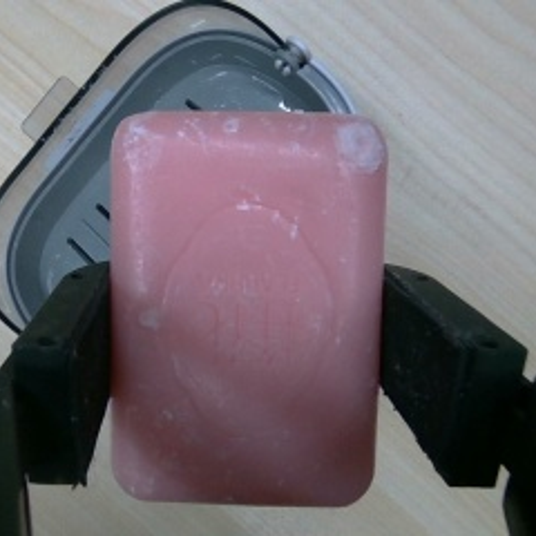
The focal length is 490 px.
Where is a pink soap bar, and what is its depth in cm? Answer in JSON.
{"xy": [249, 190], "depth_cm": 8.3}
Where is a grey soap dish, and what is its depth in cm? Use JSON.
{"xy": [202, 59], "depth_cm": 17.2}
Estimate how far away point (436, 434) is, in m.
0.075
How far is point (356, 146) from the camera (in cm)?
8.2
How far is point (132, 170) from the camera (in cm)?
8.4
